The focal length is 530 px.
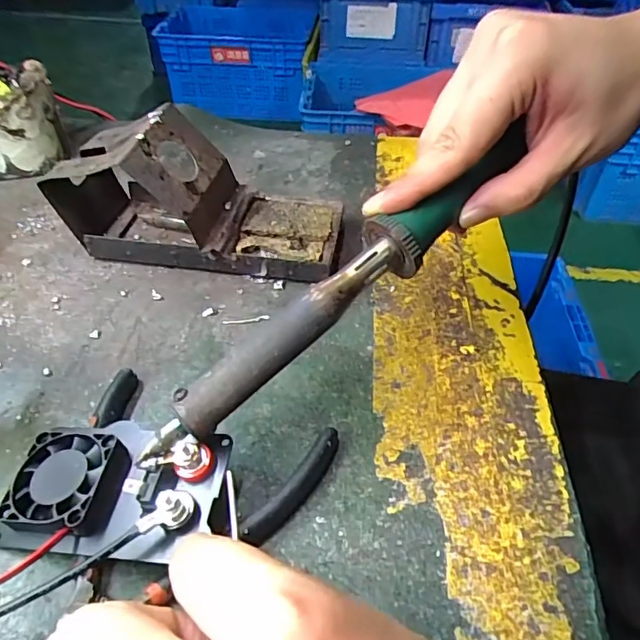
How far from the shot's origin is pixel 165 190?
1.001 ft

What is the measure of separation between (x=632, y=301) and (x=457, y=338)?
1347 millimetres

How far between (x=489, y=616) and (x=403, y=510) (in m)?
0.051

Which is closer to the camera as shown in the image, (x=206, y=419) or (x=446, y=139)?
(x=206, y=419)

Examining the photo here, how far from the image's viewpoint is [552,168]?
236 millimetres

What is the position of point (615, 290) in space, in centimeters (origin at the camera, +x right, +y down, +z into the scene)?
(79.7, -7.9, 143.2)

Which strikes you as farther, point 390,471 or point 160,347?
point 160,347

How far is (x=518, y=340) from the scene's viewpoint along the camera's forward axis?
30.5cm

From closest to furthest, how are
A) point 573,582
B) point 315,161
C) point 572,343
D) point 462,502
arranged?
point 573,582 < point 462,502 < point 315,161 < point 572,343

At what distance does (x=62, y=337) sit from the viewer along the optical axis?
30.3 cm

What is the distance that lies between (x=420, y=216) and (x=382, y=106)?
1360 millimetres

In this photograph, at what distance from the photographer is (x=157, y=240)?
14.56 inches

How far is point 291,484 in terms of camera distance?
0.749ft

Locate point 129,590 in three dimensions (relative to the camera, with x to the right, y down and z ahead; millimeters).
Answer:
(-73, 104, 204)

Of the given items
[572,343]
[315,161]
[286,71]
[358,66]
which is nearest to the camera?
[315,161]

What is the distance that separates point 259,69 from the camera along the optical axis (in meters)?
1.933

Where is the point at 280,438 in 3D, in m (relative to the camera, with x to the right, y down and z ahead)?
(-0.019, 0.058, 0.259)

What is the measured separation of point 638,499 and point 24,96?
51.9 centimetres

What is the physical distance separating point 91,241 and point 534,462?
11.39 inches

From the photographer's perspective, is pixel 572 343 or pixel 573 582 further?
pixel 572 343

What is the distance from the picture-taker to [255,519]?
21.8 cm

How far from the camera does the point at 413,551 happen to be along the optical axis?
220 millimetres

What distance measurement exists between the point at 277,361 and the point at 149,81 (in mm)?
2676
